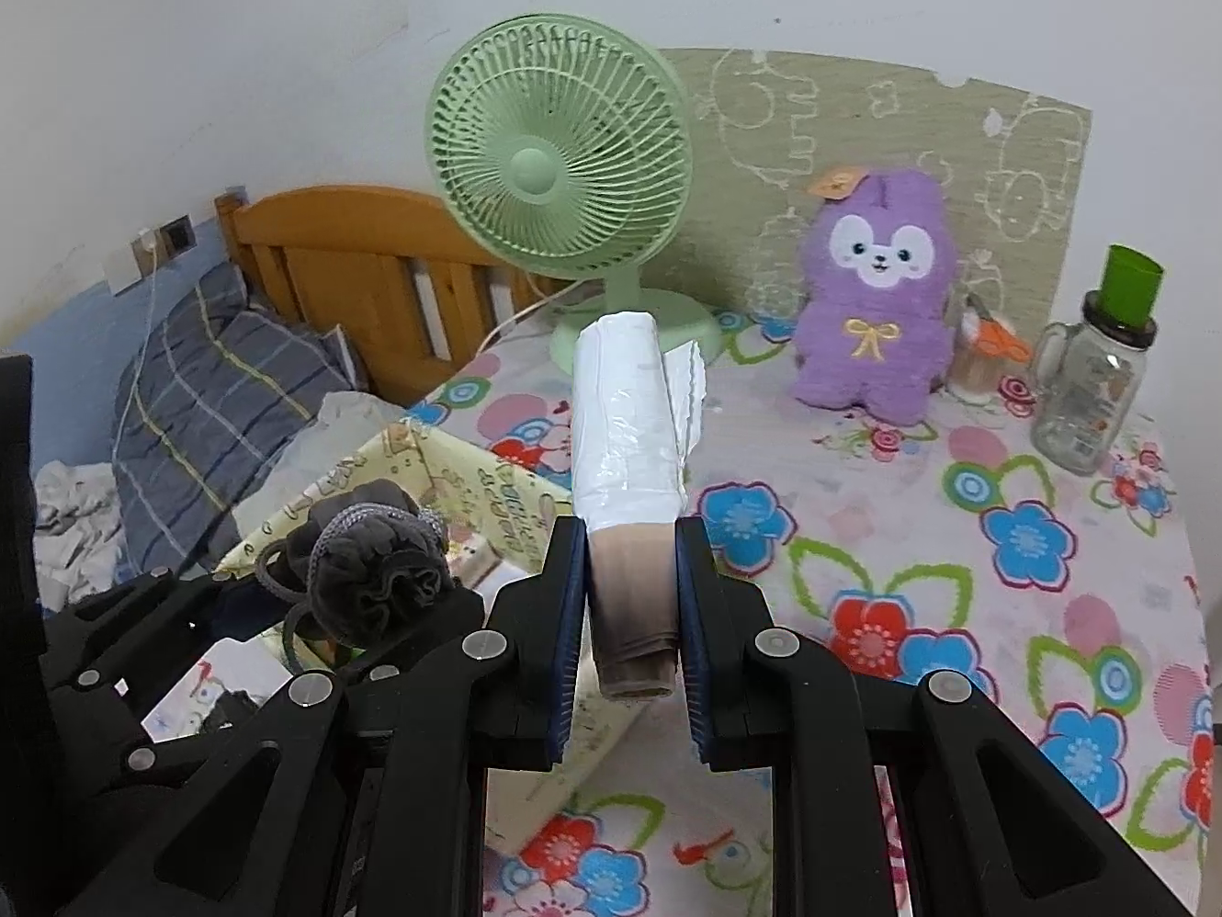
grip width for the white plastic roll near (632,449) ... 3.3 centimetres.
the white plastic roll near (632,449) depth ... 13.0 centimetres.
